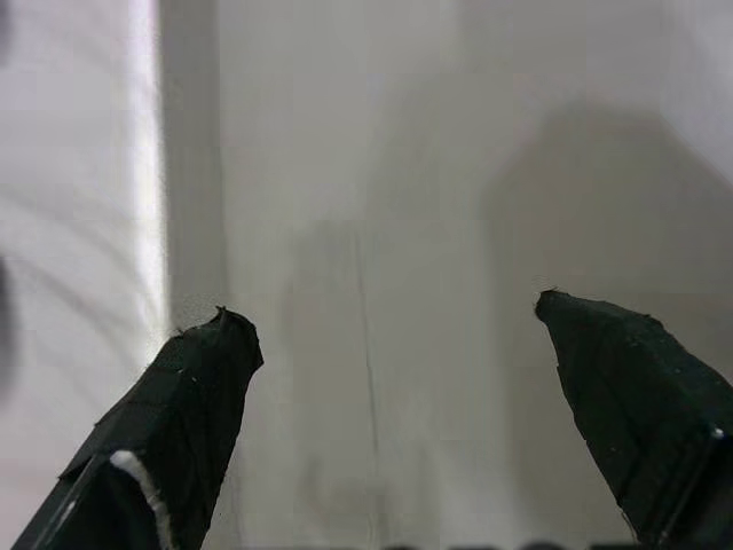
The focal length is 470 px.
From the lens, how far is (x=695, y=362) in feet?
0.223

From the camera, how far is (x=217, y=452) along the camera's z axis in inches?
3.22

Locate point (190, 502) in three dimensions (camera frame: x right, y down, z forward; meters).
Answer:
(-0.029, 0.035, 0.073)

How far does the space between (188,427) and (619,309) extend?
7.8cm

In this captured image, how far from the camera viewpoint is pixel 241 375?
0.320ft

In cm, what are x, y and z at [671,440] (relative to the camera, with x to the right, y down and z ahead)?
(4.2, 2.3, 6.6)

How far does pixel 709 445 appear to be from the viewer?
0.063 metres

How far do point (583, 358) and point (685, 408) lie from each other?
0.086 ft

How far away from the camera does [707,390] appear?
0.208 feet

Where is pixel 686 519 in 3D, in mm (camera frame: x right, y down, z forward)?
(43, 33, 65)

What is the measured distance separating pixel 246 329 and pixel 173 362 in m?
0.026

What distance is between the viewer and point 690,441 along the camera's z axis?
0.063 m

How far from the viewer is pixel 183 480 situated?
70mm

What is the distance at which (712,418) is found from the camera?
62mm

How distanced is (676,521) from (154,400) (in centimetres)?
7.7

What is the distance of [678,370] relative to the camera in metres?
0.067
